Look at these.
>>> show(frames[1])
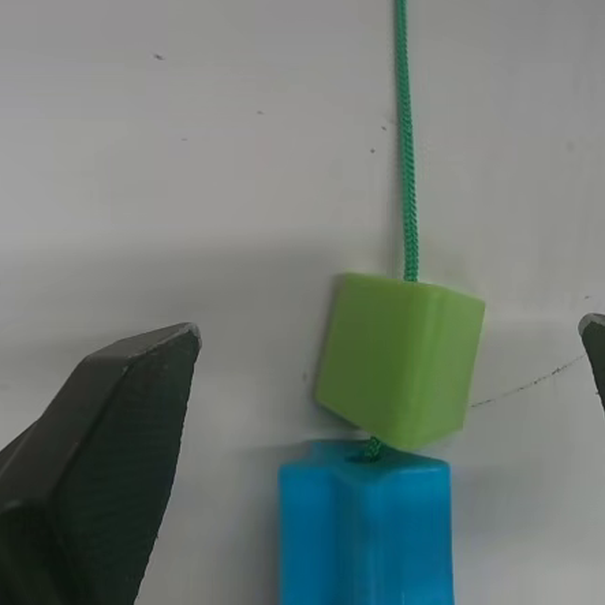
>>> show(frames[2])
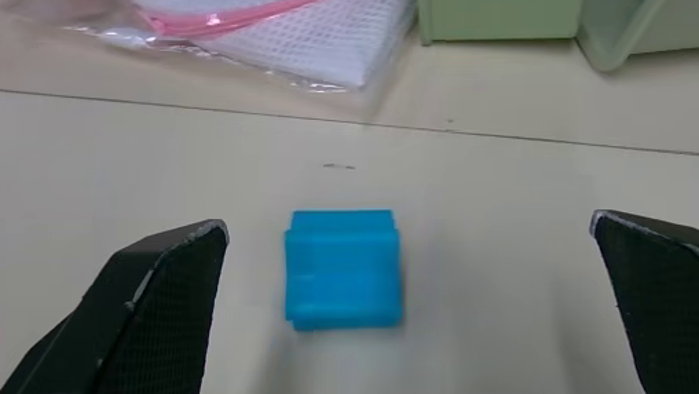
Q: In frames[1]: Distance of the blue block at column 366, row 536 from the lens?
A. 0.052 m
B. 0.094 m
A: B
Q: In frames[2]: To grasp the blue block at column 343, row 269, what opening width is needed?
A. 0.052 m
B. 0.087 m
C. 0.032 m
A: C
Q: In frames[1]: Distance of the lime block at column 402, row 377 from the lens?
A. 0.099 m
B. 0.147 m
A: A
